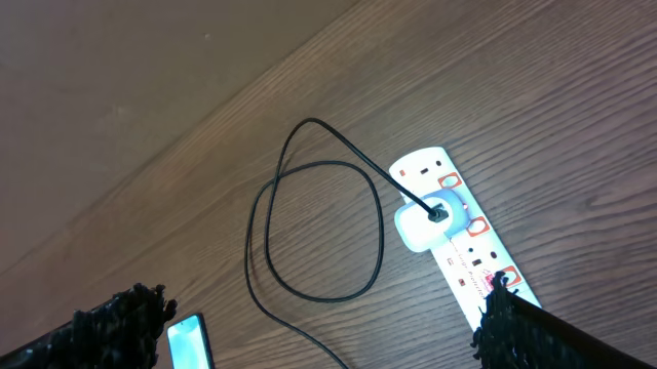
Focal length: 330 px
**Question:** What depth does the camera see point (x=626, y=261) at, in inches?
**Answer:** 11.7 inches.

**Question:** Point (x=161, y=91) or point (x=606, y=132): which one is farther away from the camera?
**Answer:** Point (x=161, y=91).

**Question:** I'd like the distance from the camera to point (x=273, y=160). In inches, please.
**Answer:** 19.8 inches.

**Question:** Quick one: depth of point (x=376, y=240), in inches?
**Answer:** 16.0 inches.

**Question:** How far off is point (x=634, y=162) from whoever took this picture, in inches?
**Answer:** 12.0 inches.

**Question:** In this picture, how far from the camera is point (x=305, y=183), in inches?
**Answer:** 18.5 inches.

